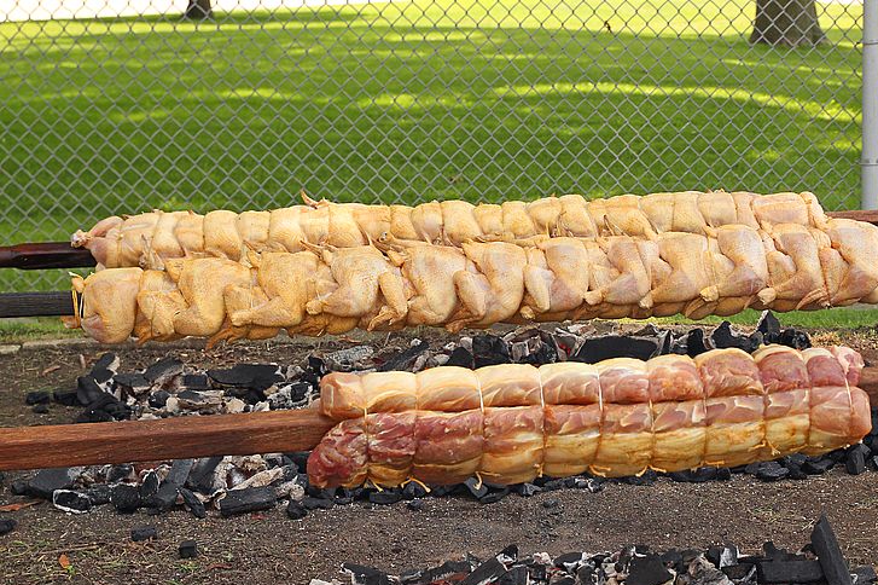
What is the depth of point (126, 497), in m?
5.117
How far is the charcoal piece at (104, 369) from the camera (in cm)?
677.9
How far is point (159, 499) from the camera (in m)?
5.109
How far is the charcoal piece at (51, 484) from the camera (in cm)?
528.1
